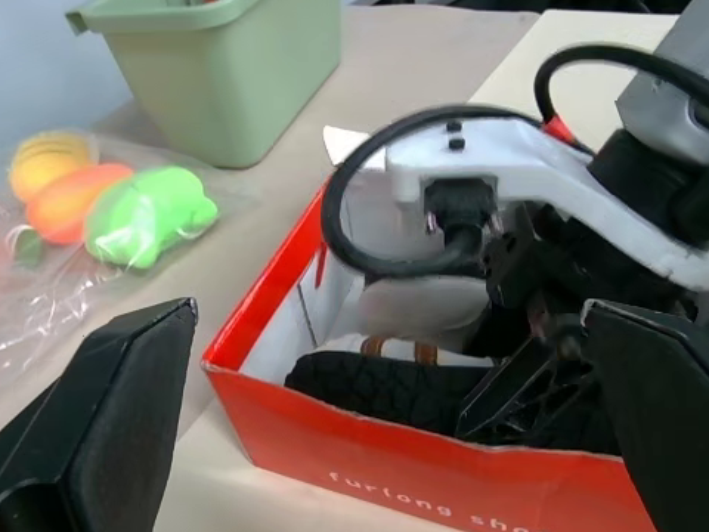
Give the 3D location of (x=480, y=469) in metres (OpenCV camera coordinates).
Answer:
(0.045, 0.072, 0.203)

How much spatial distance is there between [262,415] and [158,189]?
23.6cm

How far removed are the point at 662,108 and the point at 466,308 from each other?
12.4cm

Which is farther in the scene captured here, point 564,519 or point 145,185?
point 145,185

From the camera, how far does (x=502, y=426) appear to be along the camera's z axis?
0.216m

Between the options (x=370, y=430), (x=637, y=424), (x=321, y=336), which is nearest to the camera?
(x=637, y=424)

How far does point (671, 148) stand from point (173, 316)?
15.4cm

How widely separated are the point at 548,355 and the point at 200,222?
29.4cm

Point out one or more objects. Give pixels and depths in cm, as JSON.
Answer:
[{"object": "dark sole", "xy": [421, 392], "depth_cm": 23.5}]

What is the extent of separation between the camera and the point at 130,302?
38.8 centimetres

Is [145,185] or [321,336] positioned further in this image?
[145,185]

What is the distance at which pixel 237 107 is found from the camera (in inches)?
18.34

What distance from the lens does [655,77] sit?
0.177 metres

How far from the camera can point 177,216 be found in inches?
16.30

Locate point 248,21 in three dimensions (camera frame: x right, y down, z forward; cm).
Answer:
(-8.2, -18.9, 45.3)

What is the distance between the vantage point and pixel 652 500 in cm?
8.1

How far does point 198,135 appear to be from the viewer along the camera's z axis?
49.2cm

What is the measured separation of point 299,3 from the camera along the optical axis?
0.528 metres
